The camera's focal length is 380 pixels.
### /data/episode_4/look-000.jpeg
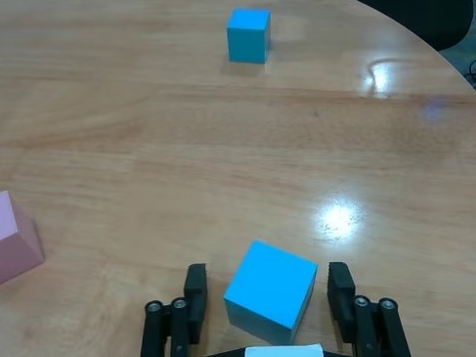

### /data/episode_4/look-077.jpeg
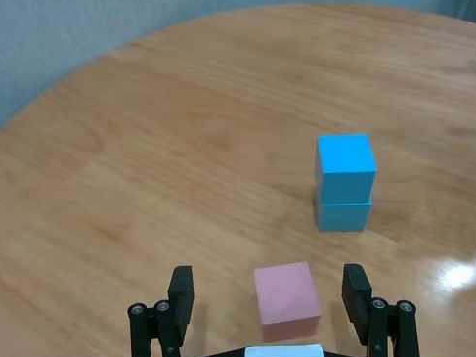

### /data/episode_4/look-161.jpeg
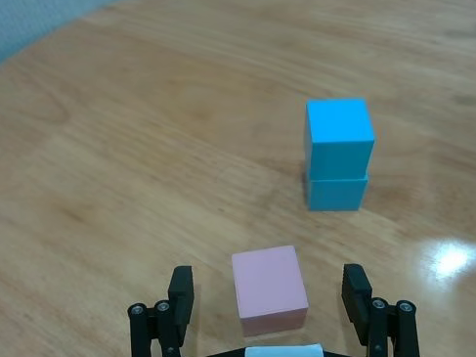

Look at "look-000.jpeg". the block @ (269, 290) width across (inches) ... 1.2
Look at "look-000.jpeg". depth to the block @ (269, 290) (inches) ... 5.9
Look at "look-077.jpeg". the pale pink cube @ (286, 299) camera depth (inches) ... 7.7
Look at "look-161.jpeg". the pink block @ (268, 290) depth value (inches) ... 6.6
